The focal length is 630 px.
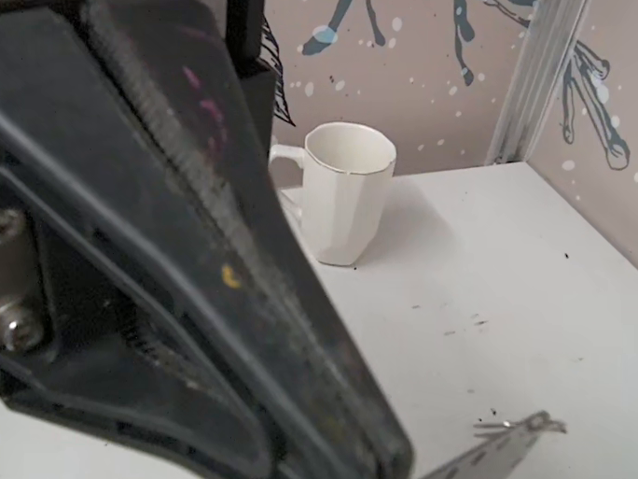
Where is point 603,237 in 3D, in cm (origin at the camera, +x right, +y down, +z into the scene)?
(31.9, 0.0, 72.9)

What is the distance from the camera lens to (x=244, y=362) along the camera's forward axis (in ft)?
0.23

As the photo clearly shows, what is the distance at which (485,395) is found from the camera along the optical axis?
527 mm

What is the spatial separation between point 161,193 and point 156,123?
14 mm

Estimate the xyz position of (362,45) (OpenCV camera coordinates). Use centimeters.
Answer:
(4.7, -20.6, 73.8)

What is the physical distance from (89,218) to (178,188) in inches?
0.47

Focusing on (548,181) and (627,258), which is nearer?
(627,258)

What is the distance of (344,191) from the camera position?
56.4 cm

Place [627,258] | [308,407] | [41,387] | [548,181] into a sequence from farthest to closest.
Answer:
[548,181]
[627,258]
[41,387]
[308,407]

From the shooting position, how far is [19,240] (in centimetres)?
9.8

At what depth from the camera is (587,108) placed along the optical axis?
78.6 cm

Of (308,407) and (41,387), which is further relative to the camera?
(41,387)

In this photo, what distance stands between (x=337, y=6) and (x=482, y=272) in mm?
310

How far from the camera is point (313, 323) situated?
0.250ft

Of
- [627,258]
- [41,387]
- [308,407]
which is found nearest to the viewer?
[308,407]

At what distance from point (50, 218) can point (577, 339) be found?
591mm

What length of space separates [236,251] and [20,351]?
51 millimetres

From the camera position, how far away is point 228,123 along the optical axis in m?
0.09

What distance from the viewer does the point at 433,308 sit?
0.60 m

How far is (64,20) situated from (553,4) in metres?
0.79

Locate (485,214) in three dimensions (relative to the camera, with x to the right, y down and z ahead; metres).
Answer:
(0.188, -0.025, 0.732)

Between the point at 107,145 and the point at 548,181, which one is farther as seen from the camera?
the point at 548,181

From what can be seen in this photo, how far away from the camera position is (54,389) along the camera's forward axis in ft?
0.33
